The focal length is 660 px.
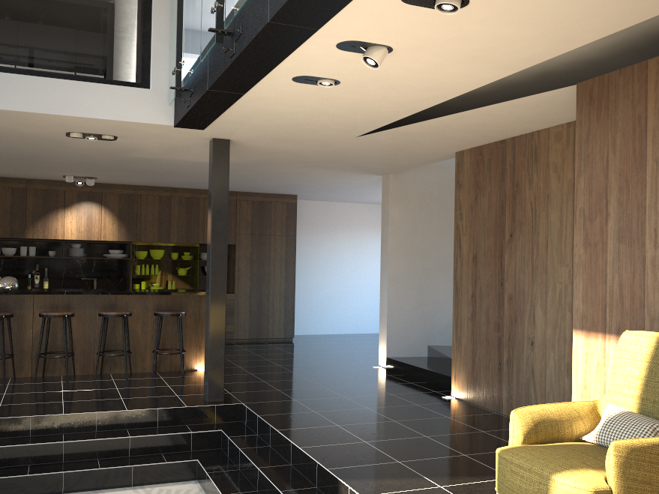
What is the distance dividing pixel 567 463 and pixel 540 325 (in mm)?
2994

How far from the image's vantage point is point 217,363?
6.76 m

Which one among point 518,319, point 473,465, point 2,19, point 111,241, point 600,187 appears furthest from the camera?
point 2,19

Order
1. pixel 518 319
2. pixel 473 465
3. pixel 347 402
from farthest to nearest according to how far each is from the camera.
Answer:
pixel 347 402 → pixel 518 319 → pixel 473 465

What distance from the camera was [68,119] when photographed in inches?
237

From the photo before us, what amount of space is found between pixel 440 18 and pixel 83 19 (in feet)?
83.0

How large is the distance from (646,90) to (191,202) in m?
8.68

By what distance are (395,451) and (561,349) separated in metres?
1.77

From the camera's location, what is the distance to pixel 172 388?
24.3 feet

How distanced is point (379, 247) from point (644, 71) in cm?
999

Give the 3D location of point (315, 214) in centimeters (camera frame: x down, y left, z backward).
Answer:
(-65, 29, -1339)

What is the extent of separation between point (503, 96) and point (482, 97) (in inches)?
7.4

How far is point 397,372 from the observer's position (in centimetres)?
884

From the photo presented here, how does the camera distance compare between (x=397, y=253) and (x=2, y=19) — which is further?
(x=2, y=19)

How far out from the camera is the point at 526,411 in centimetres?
359

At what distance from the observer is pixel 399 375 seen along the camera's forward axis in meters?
8.65

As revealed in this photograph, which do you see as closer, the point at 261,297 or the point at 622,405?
the point at 622,405

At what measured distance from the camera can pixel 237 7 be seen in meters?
3.83

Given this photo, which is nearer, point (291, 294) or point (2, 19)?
point (291, 294)

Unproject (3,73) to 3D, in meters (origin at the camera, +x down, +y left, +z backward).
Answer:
(-1.48, 2.79, -5.66)

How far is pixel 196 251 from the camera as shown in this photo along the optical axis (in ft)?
39.3

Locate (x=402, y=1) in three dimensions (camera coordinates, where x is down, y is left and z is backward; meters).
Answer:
(-1.17, -0.35, -3.18)

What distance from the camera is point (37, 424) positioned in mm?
5973
